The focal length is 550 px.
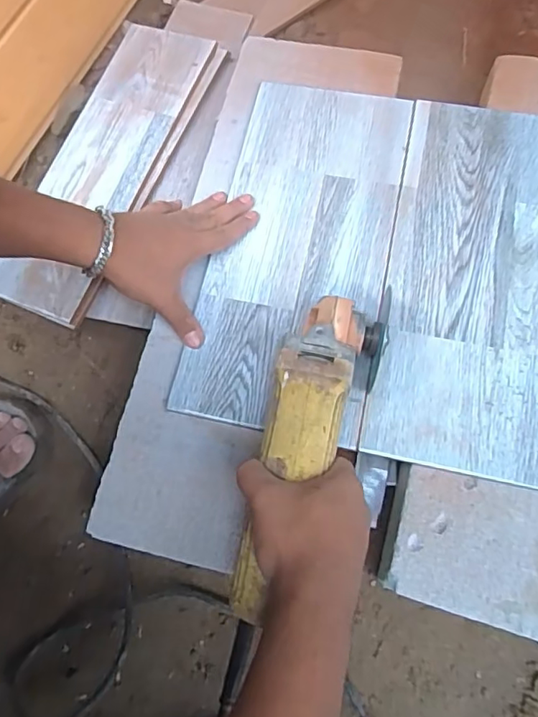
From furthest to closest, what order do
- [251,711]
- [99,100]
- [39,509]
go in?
[99,100] > [39,509] > [251,711]

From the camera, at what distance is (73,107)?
710 millimetres

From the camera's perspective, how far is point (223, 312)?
1.804ft

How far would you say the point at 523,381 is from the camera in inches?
19.95

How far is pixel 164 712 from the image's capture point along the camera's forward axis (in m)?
0.527

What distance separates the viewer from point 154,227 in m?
0.526

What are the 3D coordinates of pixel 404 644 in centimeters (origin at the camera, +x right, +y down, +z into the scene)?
(12.7, 26.7, 54.0)

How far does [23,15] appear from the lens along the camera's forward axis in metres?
0.658

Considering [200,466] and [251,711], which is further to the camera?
[200,466]

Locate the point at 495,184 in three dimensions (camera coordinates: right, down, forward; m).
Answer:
(0.242, -0.185, 0.565)

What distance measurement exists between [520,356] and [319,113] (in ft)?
1.138

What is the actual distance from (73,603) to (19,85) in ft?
2.017

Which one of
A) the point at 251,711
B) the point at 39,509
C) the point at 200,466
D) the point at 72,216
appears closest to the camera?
the point at 251,711

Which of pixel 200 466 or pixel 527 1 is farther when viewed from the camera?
pixel 527 1

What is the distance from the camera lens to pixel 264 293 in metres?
0.552

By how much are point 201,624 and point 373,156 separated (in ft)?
1.663

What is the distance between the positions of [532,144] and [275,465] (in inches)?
17.55

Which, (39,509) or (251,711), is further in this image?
(39,509)

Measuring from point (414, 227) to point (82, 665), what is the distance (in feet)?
1.740

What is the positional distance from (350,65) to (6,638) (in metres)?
0.707

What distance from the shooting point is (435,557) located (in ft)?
1.606

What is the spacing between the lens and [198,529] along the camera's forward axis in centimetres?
50.6

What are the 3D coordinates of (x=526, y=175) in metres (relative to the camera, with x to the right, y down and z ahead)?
(0.274, -0.195, 0.564)
